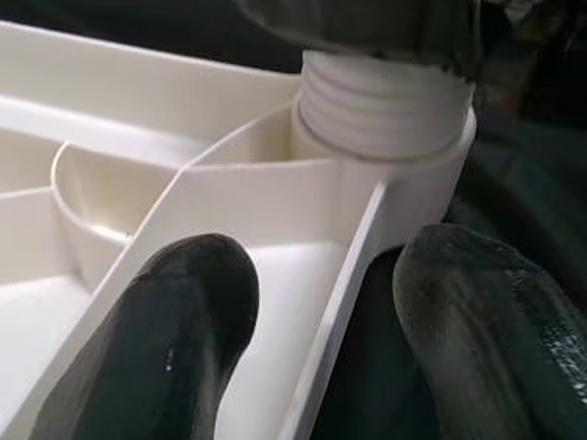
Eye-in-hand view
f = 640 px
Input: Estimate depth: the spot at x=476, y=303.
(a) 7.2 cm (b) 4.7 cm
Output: a
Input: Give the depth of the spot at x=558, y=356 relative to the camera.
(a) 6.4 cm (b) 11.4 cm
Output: a
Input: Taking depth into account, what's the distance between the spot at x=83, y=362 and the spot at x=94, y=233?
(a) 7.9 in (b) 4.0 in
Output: b
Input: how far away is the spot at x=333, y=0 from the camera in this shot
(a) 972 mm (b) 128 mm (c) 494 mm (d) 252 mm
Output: b
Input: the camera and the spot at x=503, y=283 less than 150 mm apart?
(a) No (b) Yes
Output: b
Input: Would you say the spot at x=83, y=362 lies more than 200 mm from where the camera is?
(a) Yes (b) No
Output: b
